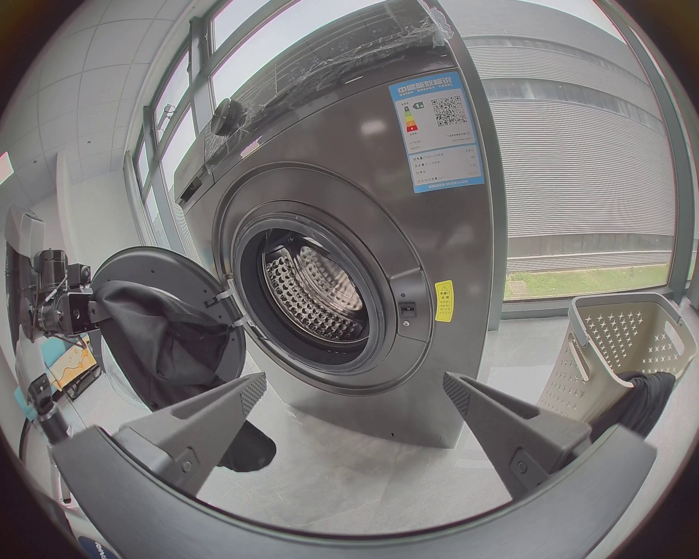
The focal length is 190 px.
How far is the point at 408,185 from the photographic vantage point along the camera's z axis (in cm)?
16.4

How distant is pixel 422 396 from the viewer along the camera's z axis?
28.6 cm

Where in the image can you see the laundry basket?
[625,342]

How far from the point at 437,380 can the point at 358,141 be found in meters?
0.334

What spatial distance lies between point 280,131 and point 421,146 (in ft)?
0.539

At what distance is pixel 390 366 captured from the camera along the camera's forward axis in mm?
287

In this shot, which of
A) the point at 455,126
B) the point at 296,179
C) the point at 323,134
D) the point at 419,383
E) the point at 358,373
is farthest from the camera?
the point at 358,373

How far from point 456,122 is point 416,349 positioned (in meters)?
0.269

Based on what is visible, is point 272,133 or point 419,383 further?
point 419,383

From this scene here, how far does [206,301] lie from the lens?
35.3cm

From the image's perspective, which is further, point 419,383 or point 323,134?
point 419,383

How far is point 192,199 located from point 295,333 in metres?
0.395

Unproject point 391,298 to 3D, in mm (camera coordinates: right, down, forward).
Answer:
(52, 25, 238)

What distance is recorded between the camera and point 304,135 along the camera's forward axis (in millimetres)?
177

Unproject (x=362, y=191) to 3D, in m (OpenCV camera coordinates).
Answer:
(0.012, -0.092, 0.186)

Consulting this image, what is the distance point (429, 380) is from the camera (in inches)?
10.41

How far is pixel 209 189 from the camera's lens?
0.277 meters

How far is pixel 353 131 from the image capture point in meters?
0.158
